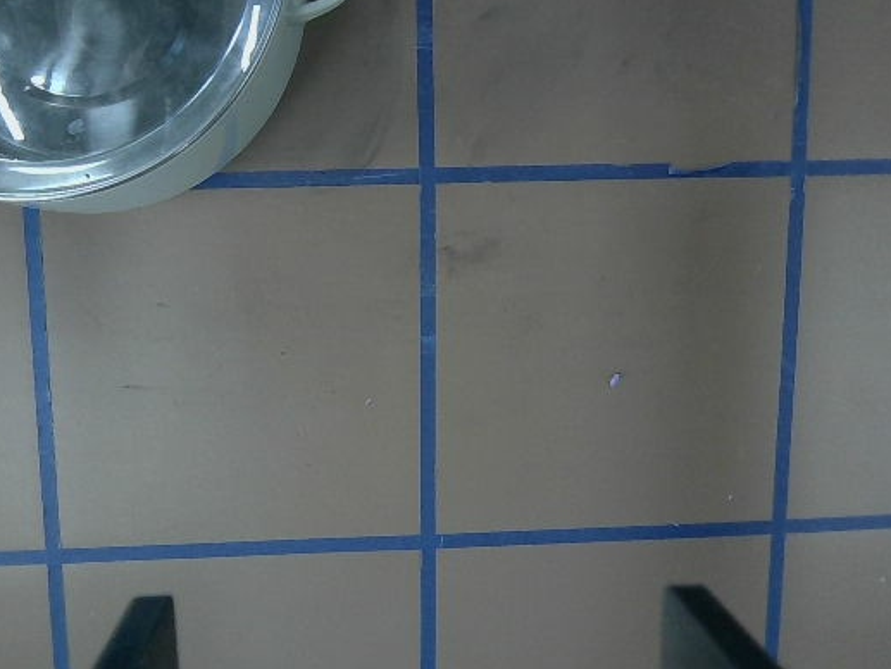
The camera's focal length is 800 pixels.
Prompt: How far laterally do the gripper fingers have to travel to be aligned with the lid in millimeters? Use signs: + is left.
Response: 157

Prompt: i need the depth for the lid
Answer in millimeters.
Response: 376

